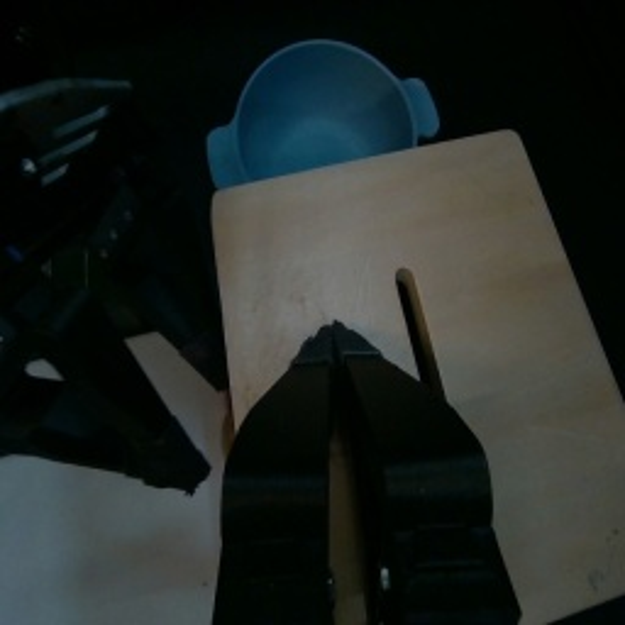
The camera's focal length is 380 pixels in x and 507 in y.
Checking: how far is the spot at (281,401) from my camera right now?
Roughly 4 inches

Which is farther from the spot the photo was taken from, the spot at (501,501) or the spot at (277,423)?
The spot at (501,501)

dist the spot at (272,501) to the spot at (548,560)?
Roughly 4 inches

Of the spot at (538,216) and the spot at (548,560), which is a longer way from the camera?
The spot at (538,216)

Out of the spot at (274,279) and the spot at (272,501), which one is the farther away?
The spot at (274,279)

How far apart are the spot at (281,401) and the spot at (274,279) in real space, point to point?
Roughly 2 inches

